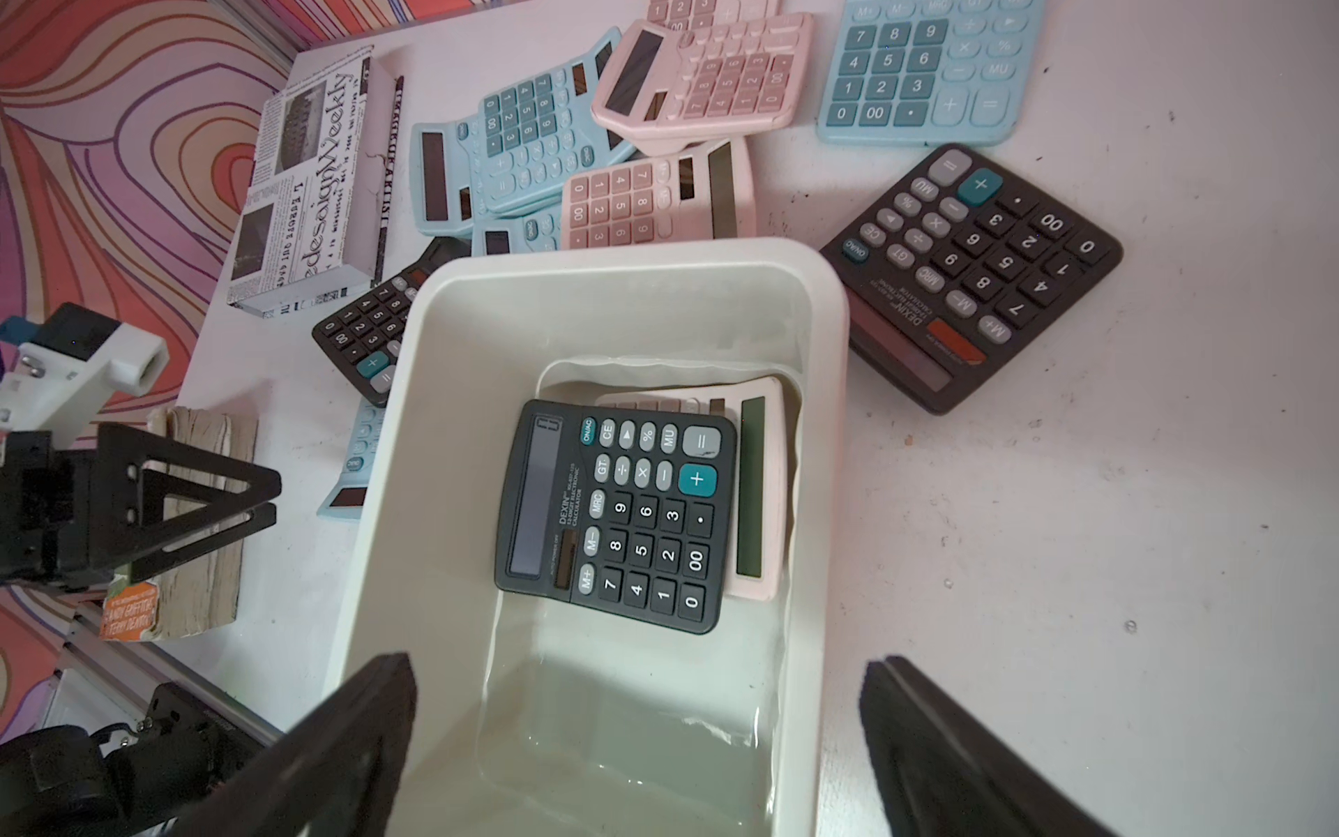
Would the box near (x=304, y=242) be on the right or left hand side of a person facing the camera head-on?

right

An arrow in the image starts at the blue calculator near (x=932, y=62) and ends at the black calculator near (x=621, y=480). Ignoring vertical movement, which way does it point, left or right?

left

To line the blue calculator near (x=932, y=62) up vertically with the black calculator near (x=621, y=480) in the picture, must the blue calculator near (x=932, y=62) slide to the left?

yes

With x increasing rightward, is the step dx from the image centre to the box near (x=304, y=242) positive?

no

